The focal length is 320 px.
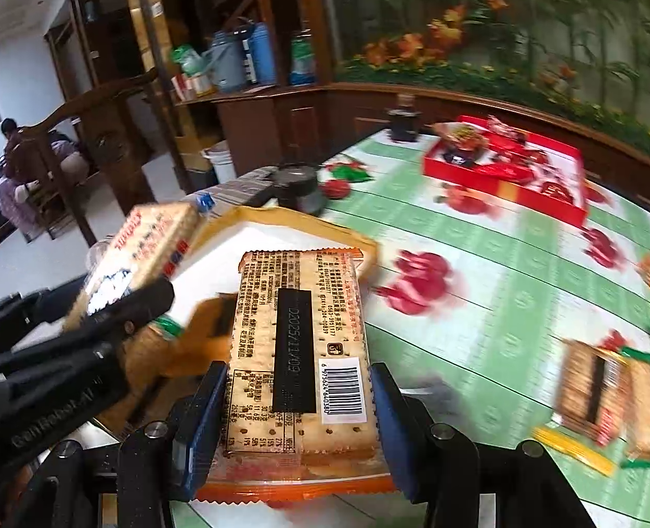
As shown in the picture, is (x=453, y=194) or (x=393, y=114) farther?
(x=393, y=114)

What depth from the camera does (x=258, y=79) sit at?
1.51 meters

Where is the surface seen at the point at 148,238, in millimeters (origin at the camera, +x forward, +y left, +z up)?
(156, 97, 16)

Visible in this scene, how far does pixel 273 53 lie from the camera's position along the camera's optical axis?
1.31 m

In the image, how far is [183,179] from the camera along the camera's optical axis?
0.94m

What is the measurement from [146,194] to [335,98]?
0.95 m

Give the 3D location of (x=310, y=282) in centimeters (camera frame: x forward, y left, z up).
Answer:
(14.7, 0.7, -0.8)

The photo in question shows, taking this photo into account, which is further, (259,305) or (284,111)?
(284,111)

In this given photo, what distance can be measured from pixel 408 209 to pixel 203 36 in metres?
2.11

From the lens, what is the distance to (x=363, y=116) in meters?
1.33

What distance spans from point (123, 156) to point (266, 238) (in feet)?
2.29

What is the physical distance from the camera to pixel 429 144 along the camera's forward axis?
1.842 feet

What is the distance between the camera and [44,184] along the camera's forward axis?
1.99m

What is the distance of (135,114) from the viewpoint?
3044mm

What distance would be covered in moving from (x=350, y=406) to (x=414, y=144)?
564 millimetres

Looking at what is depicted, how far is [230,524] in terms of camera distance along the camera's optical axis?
0.14m

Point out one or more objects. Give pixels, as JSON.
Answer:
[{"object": "cracker packs", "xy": [634, 404]}]

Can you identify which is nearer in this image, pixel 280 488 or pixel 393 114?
pixel 280 488
